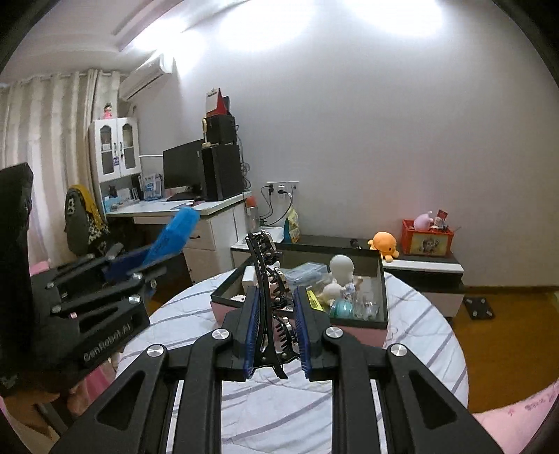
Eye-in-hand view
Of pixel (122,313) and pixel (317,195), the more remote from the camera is pixel (317,195).
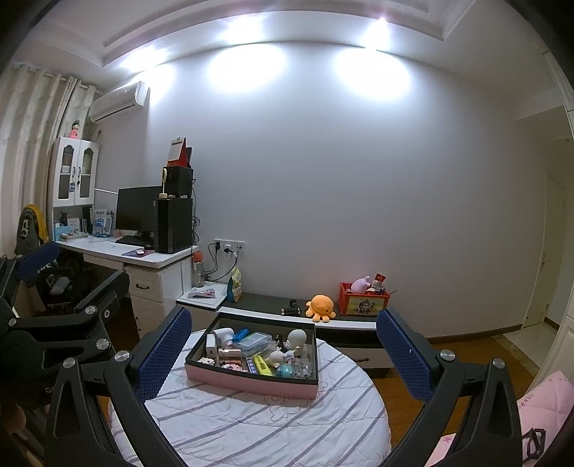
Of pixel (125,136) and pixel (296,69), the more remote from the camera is pixel (125,136).
